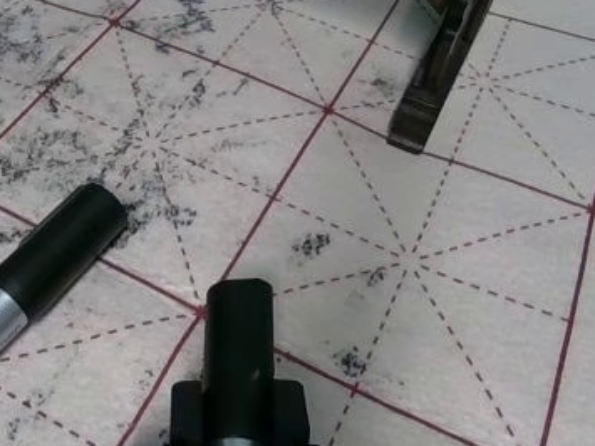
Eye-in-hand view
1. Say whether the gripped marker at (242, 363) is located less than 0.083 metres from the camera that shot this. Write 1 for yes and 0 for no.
0
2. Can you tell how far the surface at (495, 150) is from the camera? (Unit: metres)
Close to 0.26 metres.
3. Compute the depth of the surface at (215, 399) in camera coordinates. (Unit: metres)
The surface at (215, 399) sits about 0.16 metres away.
